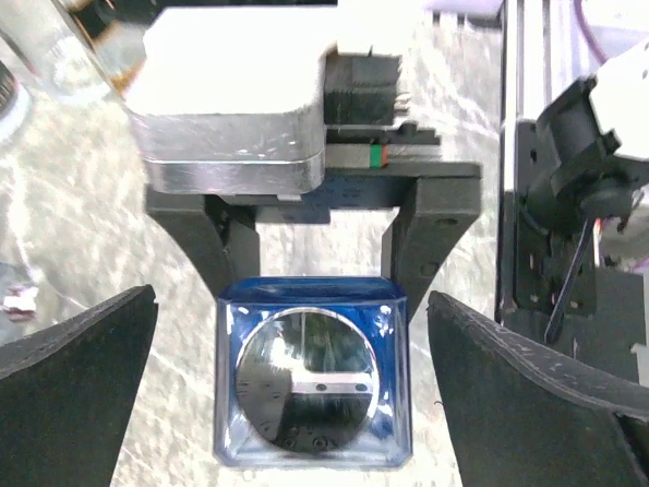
Which is nearest the camera out of point 429,403 and point 101,167?
A: point 429,403
B: point 101,167
Answer: A: point 429,403
In this picture, how far from the camera is point 326,18?
A: 3 inches
B: 4 inches
C: 2 inches
Answer: B: 4 inches
What distance is there between point 580,369 and point 101,167?
A: 31 inches
B: 20 inches
Answer: B: 20 inches
